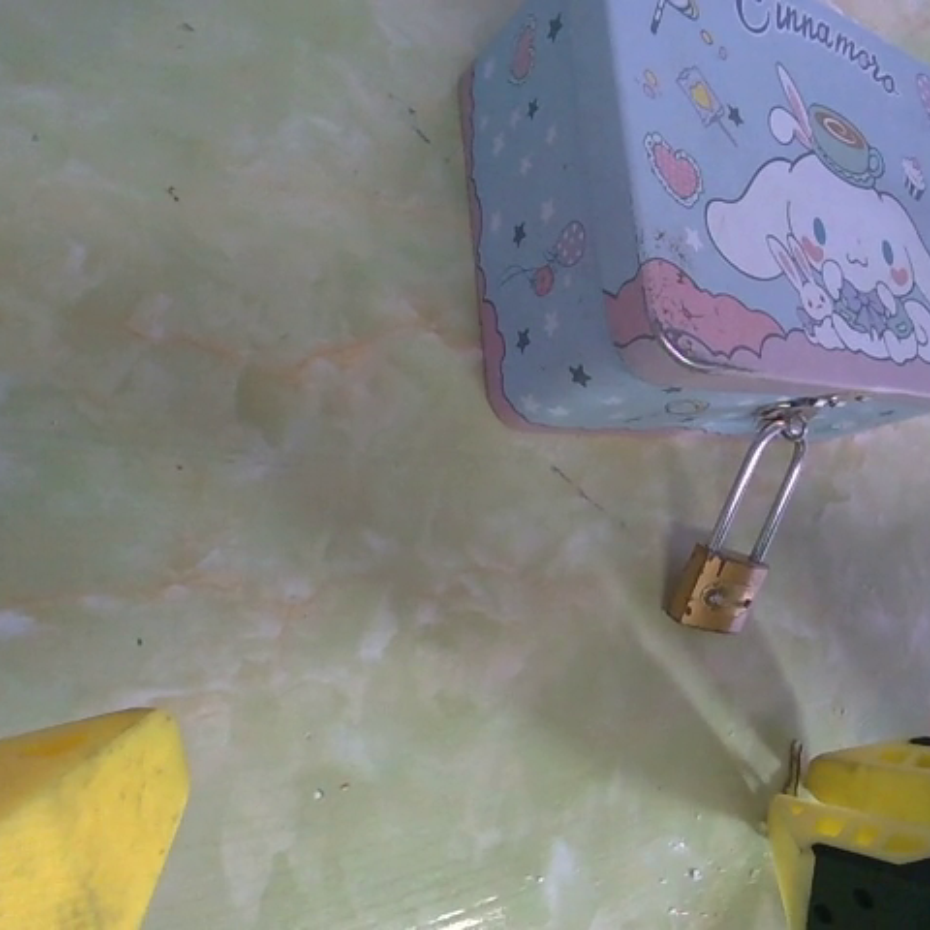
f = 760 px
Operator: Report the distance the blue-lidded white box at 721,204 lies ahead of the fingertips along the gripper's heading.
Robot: 13.1 cm
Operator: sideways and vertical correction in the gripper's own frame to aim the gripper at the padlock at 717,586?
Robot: right 5.0 cm; down 8.1 cm
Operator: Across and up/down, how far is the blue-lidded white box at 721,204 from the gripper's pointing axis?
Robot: right 3.9 cm; up 3.6 cm
